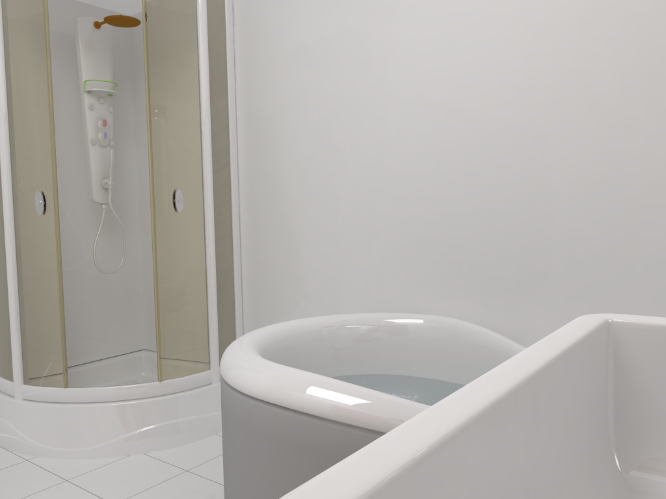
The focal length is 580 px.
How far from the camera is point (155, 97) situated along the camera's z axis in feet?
8.33

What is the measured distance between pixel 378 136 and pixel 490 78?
0.51 metres

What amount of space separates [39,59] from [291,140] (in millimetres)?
1122

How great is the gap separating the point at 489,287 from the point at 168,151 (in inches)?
59.3

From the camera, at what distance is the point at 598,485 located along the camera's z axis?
25.1 inches

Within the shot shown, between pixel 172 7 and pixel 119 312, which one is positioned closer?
pixel 172 7

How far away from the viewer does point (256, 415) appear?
4.89 ft

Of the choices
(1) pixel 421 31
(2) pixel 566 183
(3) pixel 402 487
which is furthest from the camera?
(1) pixel 421 31

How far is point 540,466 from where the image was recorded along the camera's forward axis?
50cm

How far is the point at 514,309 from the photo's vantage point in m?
2.12

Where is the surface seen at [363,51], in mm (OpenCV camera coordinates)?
(131, -840, 2438)

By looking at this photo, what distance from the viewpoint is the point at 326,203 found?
2.61 meters

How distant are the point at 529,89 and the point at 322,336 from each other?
45.7 inches

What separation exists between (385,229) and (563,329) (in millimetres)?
1797

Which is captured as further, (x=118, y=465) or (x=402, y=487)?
(x=118, y=465)

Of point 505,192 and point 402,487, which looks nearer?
point 402,487

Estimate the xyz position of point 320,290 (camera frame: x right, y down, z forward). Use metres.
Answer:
(-0.06, 0.19, 2.67)

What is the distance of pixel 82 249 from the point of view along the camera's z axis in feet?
10.4

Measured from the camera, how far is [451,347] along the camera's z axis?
2114 millimetres

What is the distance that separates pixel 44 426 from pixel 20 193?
40.6 inches

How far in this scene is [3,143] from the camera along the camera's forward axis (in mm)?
2520

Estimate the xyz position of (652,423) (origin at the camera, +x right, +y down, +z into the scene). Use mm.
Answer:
(380, 208, 687)

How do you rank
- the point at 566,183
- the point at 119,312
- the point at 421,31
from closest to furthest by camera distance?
the point at 566,183, the point at 421,31, the point at 119,312
